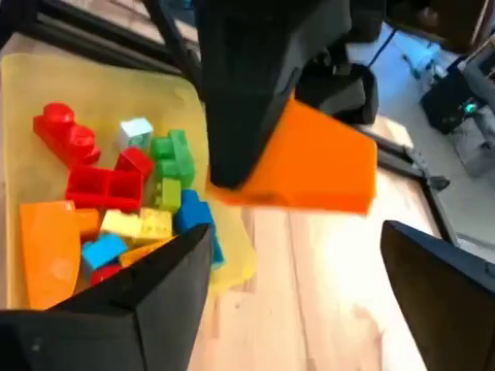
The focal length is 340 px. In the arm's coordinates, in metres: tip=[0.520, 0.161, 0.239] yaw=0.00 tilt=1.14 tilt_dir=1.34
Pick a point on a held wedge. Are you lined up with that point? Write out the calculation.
Held wedge: at (328, 163)
Spot straight below the gripper: below the image
Error right in the image ≈ 0.001 m
Error up in the image ≈ 0.022 m
Image right, in the arm's axes = (cos(yaw), sin(yaw)) = (cos(0.00), sin(0.00)) = (1.000, 0.000)
Image up, in the arm's axes = (-sin(yaw), cos(yaw)) = (0.000, 1.000)
Move = error right × image right + error up × image up = 0.001 × (1.000, 0.000) + 0.022 × (0.000, 1.000) = (0.001, 0.022) m
Target = tip + move = (0.520, 0.161) + (0.001, 0.022) = (0.521, 0.183) m
Distance to move = √(0.001² + 0.022²) = 0.022 m
Lined up (within 0.02 m)? 0.022 ≥ 0.02, so no
